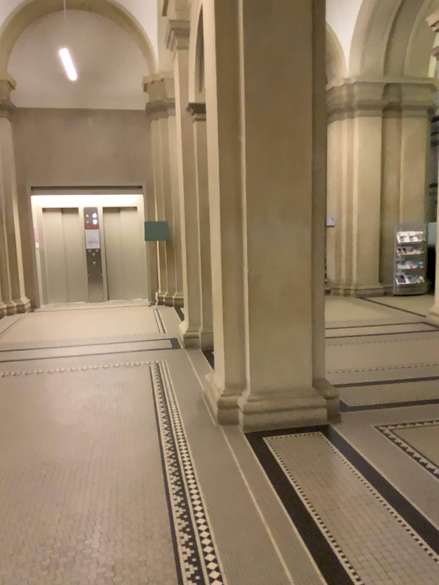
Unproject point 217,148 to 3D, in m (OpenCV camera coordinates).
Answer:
(-0.01, -1.12, 3.93)

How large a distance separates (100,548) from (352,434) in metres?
2.08

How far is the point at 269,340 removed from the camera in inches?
154

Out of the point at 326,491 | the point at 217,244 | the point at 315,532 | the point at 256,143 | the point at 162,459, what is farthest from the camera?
the point at 217,244

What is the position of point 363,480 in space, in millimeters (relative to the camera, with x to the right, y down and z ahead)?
(922, 1233, 3055)

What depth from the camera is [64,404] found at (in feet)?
14.7

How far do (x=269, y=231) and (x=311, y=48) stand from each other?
4.69 feet

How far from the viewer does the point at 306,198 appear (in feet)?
12.6

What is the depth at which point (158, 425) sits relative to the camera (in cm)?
399

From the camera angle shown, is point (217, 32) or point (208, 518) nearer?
point (208, 518)

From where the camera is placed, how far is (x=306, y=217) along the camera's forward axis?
3855 millimetres

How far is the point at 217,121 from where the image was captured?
3.91 metres

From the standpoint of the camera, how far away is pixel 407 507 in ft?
8.98

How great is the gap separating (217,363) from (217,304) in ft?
1.70

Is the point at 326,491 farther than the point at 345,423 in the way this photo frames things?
No

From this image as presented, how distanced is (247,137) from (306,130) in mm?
472

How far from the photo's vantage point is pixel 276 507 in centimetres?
279

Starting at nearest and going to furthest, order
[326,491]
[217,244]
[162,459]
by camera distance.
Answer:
[326,491]
[162,459]
[217,244]

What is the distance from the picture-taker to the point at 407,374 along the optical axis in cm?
483

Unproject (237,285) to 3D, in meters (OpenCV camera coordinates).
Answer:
(0.16, 0.00, 3.94)

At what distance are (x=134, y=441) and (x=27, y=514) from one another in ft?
3.43

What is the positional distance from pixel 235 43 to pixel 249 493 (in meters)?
3.25
